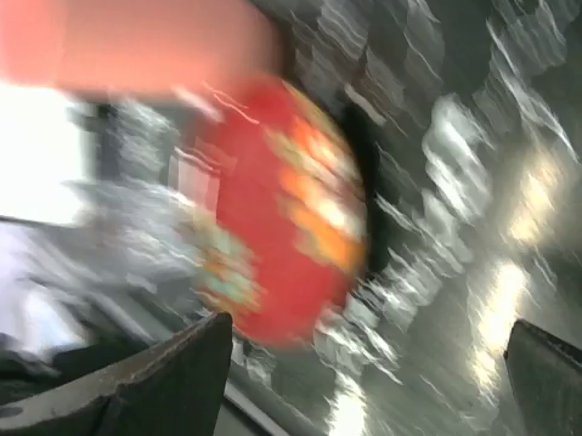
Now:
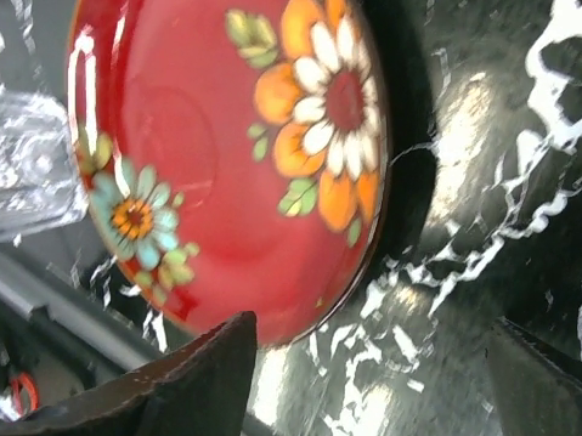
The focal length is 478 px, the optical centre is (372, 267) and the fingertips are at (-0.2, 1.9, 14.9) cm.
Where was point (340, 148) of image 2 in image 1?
[332, 213]
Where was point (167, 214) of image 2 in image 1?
[239, 260]
